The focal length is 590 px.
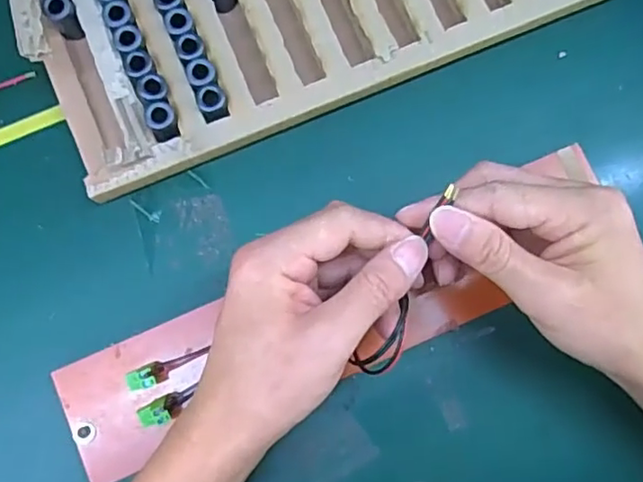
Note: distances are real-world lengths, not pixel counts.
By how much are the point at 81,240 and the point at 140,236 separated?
0.123 ft

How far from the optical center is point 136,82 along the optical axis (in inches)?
13.55

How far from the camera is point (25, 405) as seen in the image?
0.35 metres

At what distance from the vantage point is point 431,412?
0.35m

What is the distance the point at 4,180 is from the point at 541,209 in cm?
31.7

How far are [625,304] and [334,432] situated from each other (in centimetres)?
17.9

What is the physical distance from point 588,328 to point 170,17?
28.8cm

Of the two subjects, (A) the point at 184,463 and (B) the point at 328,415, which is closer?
(A) the point at 184,463

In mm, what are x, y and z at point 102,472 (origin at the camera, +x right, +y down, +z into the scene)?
(-124, 131, 334)

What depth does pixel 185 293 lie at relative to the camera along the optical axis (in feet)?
1.19

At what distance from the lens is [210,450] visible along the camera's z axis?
10.64 inches

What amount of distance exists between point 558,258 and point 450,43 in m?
0.16

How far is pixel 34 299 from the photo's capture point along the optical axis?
1.185 feet

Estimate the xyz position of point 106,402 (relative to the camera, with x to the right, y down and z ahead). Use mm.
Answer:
(-124, 93, 340)

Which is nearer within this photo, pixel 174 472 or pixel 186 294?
pixel 174 472

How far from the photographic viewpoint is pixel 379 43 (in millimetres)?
356

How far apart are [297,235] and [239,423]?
90 millimetres

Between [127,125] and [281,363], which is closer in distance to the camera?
[281,363]

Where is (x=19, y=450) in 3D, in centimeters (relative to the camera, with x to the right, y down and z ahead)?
(-17.8, 12.3, 34.7)

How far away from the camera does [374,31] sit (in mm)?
357

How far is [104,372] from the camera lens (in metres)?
0.34
